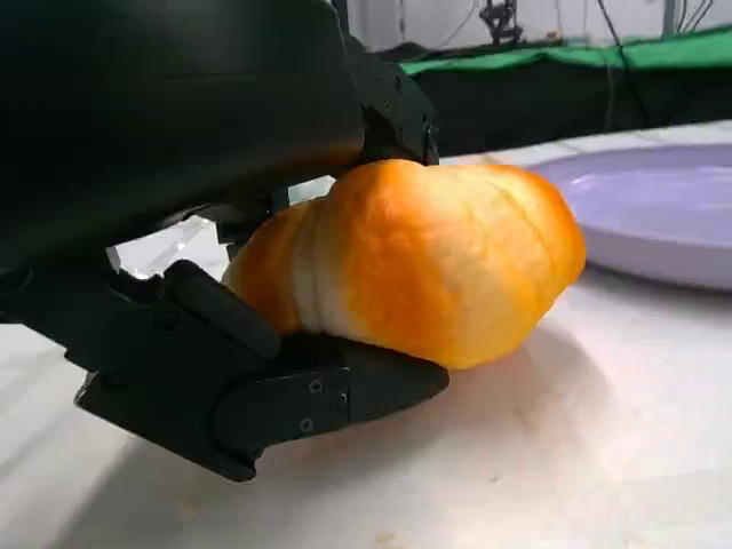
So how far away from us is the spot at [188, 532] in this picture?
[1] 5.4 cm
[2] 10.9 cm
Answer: [2]
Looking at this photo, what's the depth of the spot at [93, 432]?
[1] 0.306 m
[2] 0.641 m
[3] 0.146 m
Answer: [3]
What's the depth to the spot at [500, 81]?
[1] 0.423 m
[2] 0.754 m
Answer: [2]
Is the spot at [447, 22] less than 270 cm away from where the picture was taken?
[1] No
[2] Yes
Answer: [2]
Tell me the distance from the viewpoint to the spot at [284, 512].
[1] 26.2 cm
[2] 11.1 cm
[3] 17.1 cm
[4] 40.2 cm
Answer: [2]
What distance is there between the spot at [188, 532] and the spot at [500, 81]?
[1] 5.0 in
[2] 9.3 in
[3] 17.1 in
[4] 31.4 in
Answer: [4]
